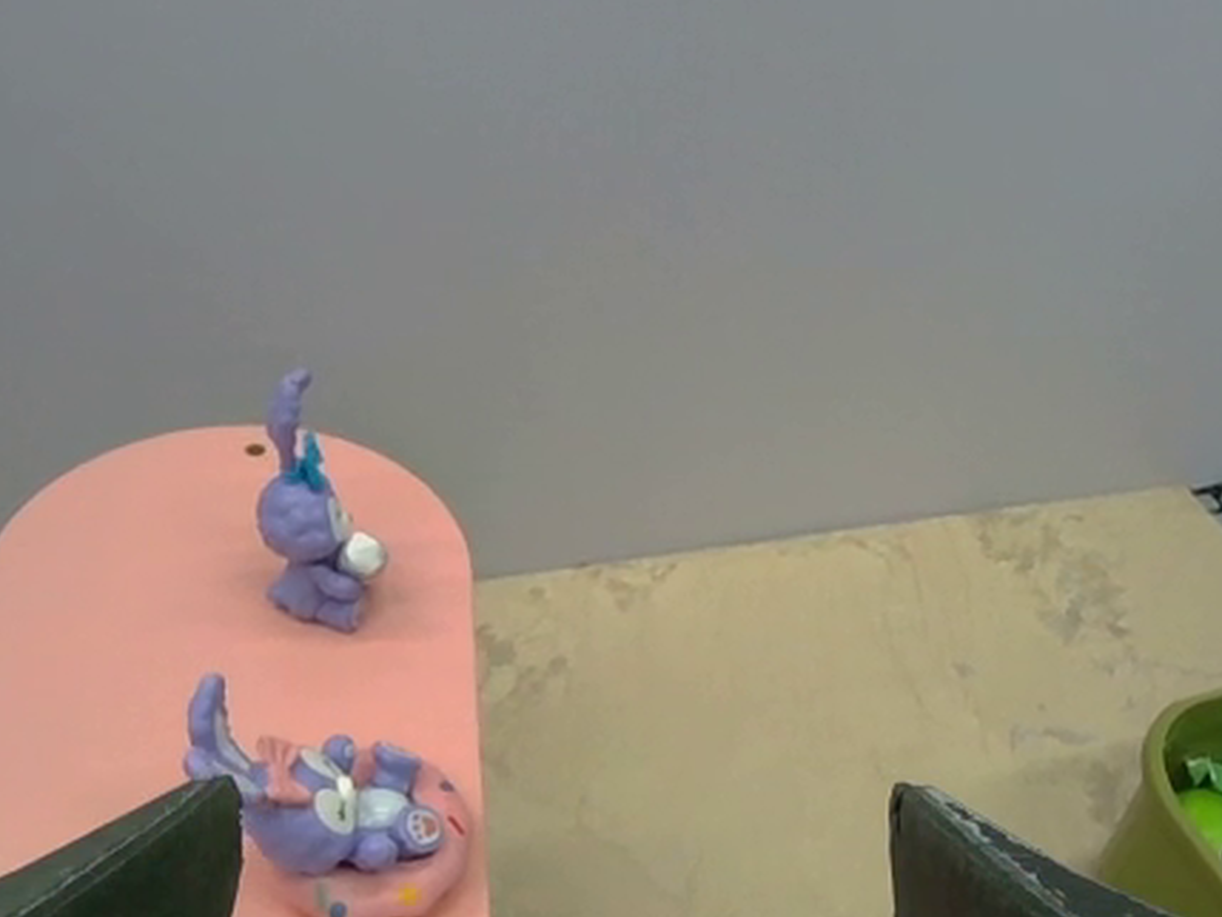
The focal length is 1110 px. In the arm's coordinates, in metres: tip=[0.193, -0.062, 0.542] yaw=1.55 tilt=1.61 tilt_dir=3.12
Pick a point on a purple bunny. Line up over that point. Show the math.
Purple bunny: pixel (303, 522)
Where the gripper would land: below the picture
Gap right in the picture ≈ -0.091 m
Gap up in the picture ≈ 0.200 m
Picture right, in the arm's axes = (cos(yaw), sin(yaw)) = (cos(1.55), sin(1.55)) = (0.021, 1.000)
Picture up, in the arm's axes = (-sin(yaw), cos(yaw)) = (-1.000, 0.021)
Move = gap right × picture right + gap up × picture up = -0.091 × (0.021, 1.000) + 0.200 × (-1.000, 0.021) = (-0.202, -0.087) m
Target = tip + move = (0.193, -0.062) + (-0.202, -0.087) = (-0.009, -0.149) m
Distance to move = √((-0.202)² + (-0.087)²) = 0.220 m
Lined up before the move (within 0.02 m)? 0.220 ≥ 0.02, so no
